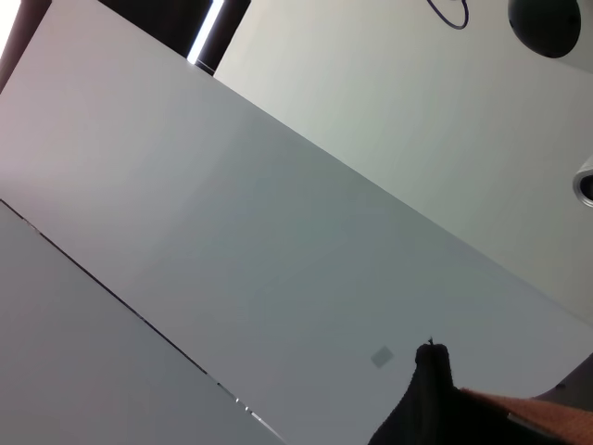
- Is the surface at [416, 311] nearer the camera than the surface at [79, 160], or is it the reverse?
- The surface at [416, 311].
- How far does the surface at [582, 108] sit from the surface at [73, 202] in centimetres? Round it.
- 129 centimetres.
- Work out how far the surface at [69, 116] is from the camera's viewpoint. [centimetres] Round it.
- 98 centimetres.
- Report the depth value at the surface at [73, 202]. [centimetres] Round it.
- 96 centimetres.
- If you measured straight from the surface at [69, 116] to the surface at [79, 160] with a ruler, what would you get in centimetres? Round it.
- 8 centimetres.
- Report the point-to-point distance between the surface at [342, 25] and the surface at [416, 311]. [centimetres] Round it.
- 119 centimetres.
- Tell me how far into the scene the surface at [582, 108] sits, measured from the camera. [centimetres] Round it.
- 150 centimetres.
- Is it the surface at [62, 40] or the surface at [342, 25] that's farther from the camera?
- The surface at [342, 25].
